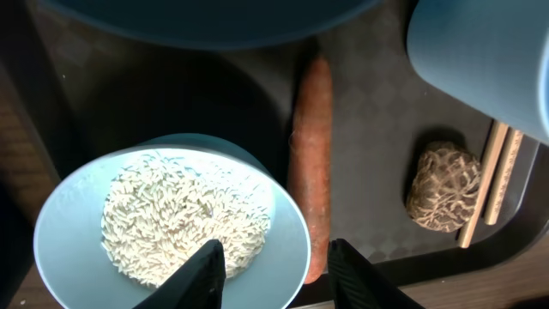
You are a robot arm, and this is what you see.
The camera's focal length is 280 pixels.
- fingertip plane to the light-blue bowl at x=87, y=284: 24 millimetres
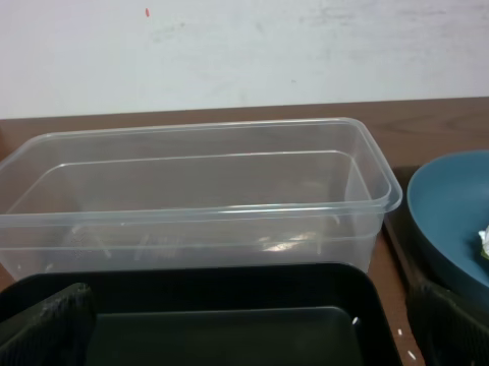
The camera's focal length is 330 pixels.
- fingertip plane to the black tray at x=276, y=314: 115 millimetres
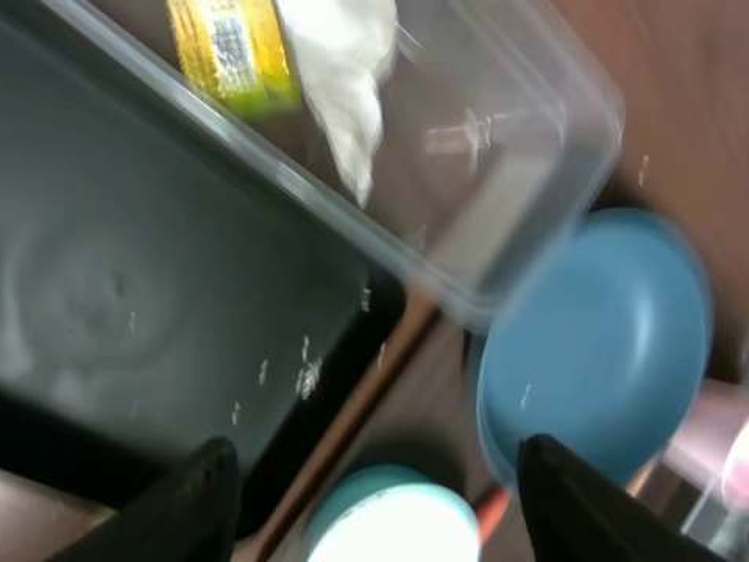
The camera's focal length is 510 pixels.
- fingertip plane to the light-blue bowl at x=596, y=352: 266 millimetres
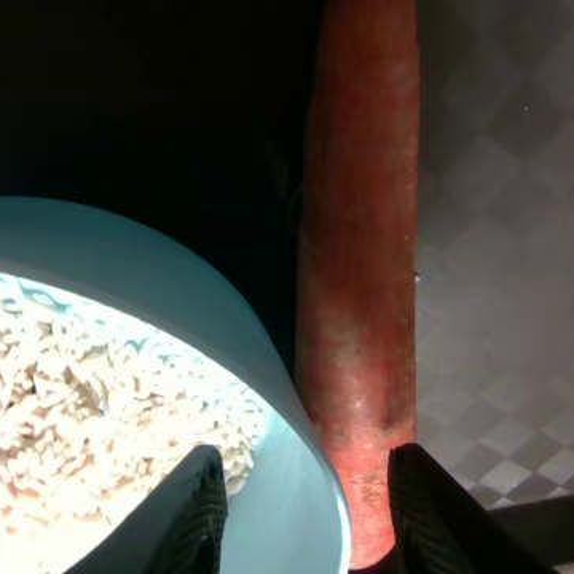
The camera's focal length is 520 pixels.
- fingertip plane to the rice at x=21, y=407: 15 millimetres
